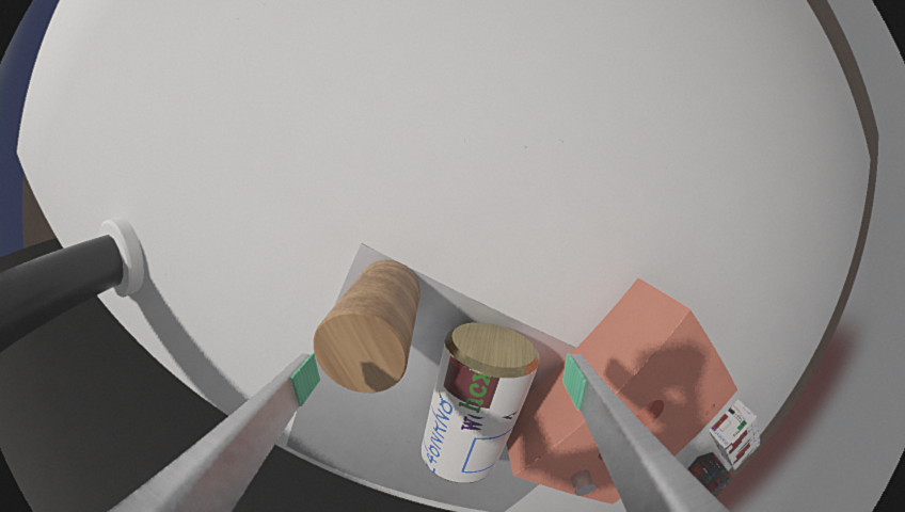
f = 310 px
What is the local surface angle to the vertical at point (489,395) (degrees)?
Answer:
84
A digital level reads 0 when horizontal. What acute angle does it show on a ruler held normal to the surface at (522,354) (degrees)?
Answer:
0
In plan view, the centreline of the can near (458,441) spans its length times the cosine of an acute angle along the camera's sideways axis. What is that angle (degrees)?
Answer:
79
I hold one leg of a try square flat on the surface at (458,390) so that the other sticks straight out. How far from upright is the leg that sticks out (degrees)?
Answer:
40
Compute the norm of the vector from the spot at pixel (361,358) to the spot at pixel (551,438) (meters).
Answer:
0.155
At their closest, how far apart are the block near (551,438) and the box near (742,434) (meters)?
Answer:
0.189
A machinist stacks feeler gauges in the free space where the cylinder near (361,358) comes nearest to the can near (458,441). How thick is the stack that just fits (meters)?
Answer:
0.024
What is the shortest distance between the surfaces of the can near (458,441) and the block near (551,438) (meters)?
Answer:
0.004
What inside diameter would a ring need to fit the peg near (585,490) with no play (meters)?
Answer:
0.018
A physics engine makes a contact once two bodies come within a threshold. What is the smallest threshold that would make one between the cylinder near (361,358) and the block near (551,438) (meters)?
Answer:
0.131
